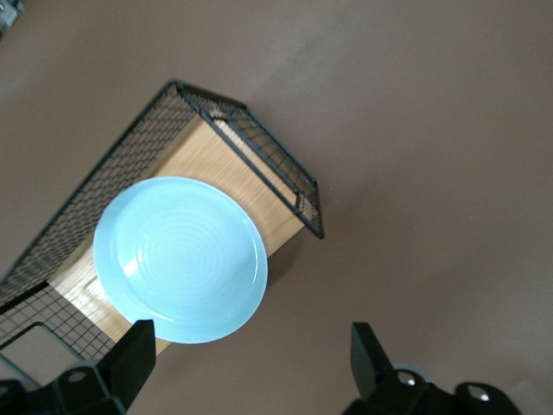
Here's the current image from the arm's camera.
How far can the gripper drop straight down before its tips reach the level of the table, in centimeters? about 34.3 cm
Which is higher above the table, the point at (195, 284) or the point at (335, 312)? the point at (195, 284)
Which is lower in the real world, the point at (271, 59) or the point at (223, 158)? the point at (271, 59)
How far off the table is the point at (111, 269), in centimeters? about 20.0 cm
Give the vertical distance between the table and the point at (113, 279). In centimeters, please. about 20.0 cm
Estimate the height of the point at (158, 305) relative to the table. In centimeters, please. about 19.2 cm
